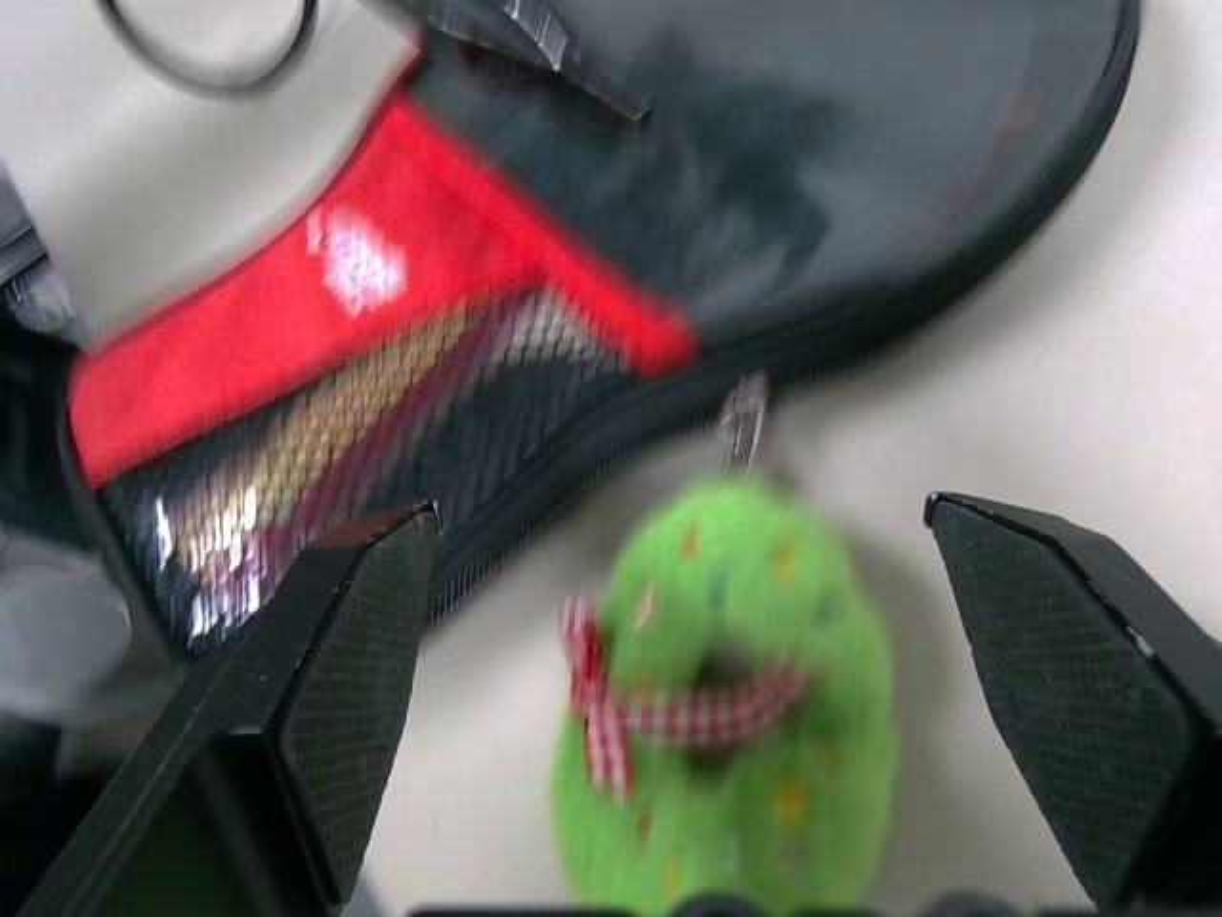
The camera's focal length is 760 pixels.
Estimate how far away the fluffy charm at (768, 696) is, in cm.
12.6
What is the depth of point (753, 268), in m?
0.155
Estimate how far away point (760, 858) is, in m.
0.115
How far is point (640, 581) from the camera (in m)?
0.133
